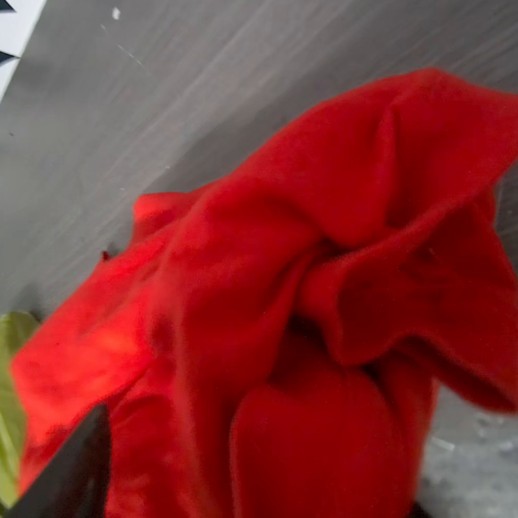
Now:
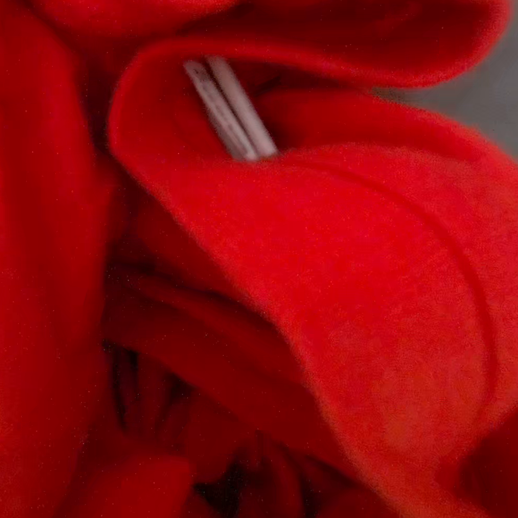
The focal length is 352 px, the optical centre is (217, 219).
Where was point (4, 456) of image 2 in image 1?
moved
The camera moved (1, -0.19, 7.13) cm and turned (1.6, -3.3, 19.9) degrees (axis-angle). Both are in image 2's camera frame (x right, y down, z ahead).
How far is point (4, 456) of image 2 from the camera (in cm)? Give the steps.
Match in image 1: it moved, so can't triangulate
Depth ≈ 5.7 cm
